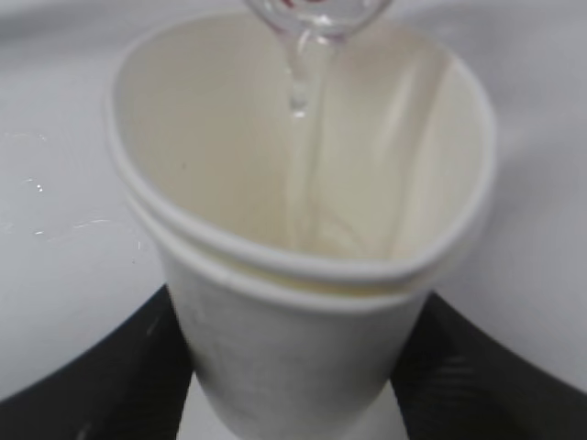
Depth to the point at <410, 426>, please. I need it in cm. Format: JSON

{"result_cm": 10.1}

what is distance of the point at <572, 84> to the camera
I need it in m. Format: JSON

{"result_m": 0.258}

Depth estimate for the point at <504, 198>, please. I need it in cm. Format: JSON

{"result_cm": 21.1}

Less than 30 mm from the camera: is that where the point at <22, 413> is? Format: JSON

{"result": false}

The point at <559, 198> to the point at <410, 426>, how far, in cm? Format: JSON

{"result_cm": 15.2}

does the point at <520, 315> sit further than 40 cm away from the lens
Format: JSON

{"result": false}

